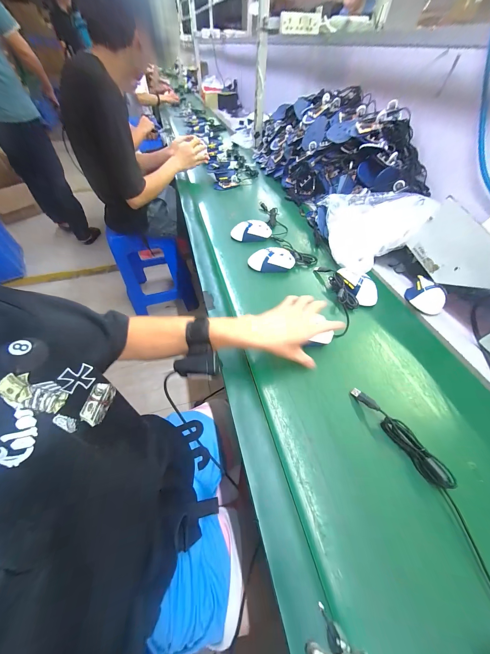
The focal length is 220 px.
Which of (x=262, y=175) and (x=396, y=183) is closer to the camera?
(x=396, y=183)

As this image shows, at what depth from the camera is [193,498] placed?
1.319 feet

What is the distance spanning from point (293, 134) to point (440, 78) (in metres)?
0.523

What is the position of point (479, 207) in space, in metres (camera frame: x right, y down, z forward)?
(0.645, -0.328, 0.593)

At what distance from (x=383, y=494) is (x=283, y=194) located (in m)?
1.019

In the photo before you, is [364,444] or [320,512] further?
[364,444]

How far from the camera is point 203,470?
461mm

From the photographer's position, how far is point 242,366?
38.4 centimetres

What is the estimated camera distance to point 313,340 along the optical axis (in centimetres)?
42.1

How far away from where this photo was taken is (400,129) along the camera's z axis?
0.743 metres

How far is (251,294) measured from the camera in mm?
653

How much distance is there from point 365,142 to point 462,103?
0.267m

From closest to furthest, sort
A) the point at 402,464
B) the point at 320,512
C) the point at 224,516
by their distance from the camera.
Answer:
the point at 320,512
the point at 402,464
the point at 224,516

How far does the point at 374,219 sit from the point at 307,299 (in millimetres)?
443

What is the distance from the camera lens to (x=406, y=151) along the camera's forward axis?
737mm

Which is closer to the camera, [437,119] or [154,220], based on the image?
[437,119]

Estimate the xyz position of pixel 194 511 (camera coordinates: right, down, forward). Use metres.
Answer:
(-0.091, 0.335, 0.391)

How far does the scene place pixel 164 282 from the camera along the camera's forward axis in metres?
1.792

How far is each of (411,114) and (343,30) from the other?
903 millimetres

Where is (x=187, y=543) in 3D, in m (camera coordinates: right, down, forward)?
(-0.096, 0.364, 0.363)

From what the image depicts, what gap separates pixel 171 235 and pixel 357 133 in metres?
0.897

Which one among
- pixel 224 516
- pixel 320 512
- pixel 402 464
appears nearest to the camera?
pixel 320 512

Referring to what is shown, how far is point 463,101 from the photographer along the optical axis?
0.634 m
